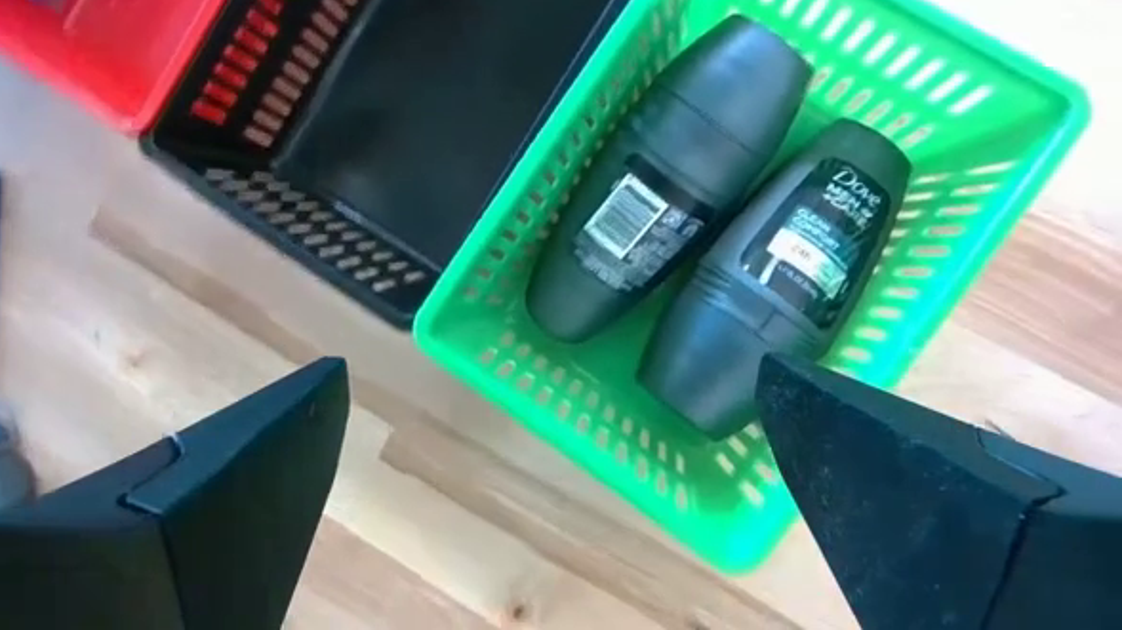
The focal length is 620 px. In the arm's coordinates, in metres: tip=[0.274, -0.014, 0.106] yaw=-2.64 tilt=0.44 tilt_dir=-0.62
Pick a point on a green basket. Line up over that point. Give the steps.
Green basket: pixel (970, 117)
Where the gripper would land: (605, 349)
Offset right in the picture ≈ 0.106 m
Offset up in the picture ≈ 0.070 m
Picture right, in the arm's axes = (cos(yaw), sin(yaw)) = (cos(-2.64), sin(-2.64)) = (-0.877, -0.481)
Picture up, in the arm's axes = (-sin(yaw), cos(yaw)) = (0.481, -0.877)
Move = offset right × picture right + offset up × picture up = 0.106 × (-0.877, -0.481) + 0.070 × (0.481, -0.877) = (-0.059, -0.112) m
New position = tip + move = (0.274, -0.014) + (-0.059, -0.112) = (0.215, -0.126) m
Distance to move = √((-0.059)² + (-0.112)²) = 0.127 m
Lined up to begin with (within 0.02 m)? 0.127 ≥ 0.02, so no
